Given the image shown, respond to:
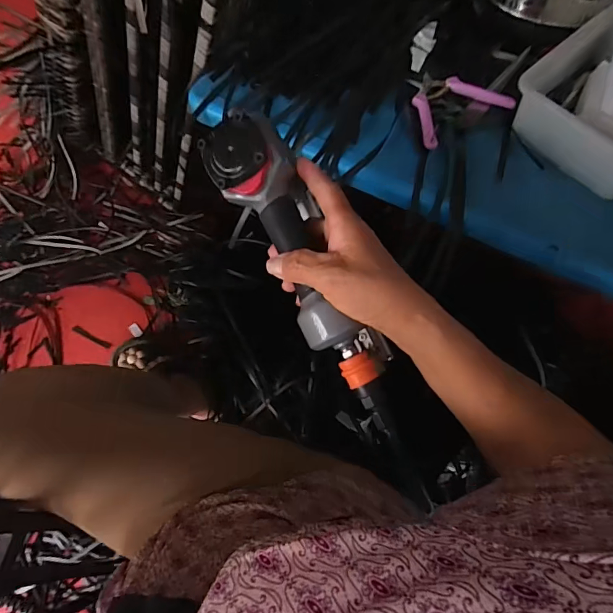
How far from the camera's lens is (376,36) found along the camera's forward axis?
60.7 centimetres

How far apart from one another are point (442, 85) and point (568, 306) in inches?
28.54

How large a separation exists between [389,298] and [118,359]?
725mm

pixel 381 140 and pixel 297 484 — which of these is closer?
pixel 297 484

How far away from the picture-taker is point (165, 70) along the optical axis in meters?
0.66

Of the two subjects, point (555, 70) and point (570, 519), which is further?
point (555, 70)

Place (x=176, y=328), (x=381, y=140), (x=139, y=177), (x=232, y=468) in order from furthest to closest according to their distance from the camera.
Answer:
1. (x=139, y=177)
2. (x=176, y=328)
3. (x=381, y=140)
4. (x=232, y=468)

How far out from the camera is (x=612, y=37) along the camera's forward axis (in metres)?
0.61

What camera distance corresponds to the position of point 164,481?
463 mm

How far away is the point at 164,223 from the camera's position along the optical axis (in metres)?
1.04

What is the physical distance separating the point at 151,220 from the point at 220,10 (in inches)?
24.46

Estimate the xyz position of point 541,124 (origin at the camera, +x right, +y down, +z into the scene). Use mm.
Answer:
(307, -239, 537)

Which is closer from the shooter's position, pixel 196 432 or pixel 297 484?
pixel 297 484

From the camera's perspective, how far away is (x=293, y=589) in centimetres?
21.8

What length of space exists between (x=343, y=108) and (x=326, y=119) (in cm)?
3.2

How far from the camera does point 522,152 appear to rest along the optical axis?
0.54 metres

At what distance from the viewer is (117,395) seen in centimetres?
47.8

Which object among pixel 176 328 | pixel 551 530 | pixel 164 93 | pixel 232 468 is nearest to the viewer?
pixel 551 530

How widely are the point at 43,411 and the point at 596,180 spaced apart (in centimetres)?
70.2

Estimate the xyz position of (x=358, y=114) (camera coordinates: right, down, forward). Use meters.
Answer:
(0.071, -0.264, 0.562)

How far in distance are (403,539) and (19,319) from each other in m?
1.02

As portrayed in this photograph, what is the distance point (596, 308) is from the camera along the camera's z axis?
3.170 ft

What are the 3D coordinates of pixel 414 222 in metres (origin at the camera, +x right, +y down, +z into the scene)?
(0.139, -0.108, 0.526)
